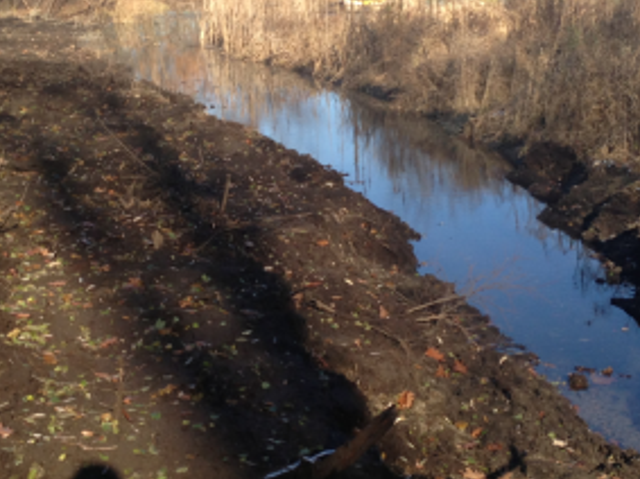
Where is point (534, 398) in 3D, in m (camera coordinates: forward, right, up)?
(5.93, 1.32, -0.98)

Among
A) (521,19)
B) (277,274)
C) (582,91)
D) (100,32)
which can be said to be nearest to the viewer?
(277,274)

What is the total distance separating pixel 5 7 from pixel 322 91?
14.1 meters

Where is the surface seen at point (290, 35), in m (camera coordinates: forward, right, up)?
(23.03, -0.74, 5.08)

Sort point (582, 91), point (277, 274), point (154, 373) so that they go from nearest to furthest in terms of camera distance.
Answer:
point (154, 373) < point (277, 274) < point (582, 91)

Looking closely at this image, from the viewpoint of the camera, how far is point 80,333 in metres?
5.72

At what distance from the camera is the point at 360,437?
13.5ft

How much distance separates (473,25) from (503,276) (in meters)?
10.2

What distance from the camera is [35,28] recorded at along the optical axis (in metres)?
25.6

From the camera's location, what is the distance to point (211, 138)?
12316mm

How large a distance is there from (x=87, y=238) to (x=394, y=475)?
391 cm

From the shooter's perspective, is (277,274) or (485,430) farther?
(277,274)

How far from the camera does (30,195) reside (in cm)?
866

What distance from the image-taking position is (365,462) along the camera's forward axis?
15.1 feet

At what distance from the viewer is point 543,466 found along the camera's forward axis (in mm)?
4976

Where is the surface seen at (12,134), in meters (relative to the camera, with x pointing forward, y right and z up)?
(11.40, -3.83, 1.31)

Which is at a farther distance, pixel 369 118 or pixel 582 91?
pixel 369 118

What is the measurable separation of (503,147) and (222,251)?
7979 mm

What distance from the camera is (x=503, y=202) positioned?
12.0 meters

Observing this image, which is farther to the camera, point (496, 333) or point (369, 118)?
point (369, 118)

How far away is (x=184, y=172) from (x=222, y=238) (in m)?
2.60

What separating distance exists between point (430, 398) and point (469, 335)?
1.45 metres

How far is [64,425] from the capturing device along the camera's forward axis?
456 centimetres
